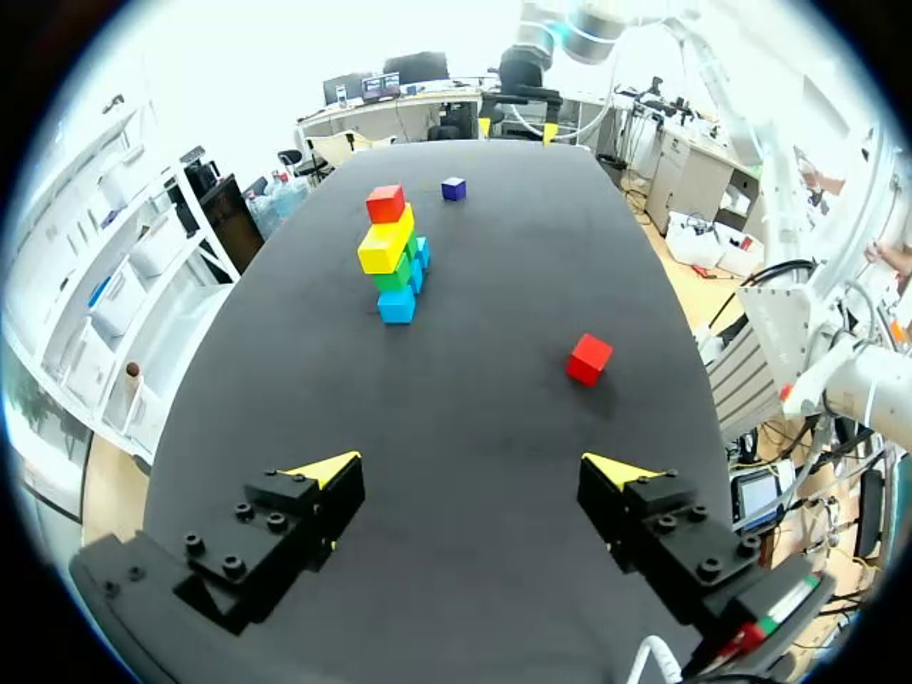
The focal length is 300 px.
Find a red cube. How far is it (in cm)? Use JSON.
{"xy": [587, 362], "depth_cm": 24.8}
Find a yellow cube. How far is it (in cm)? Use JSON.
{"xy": [381, 248], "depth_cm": 25.6}
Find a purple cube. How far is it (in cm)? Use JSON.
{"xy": [453, 185], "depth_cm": 45.1}
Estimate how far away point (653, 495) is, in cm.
6.2
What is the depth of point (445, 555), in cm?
18.6
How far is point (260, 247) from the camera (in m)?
1.621
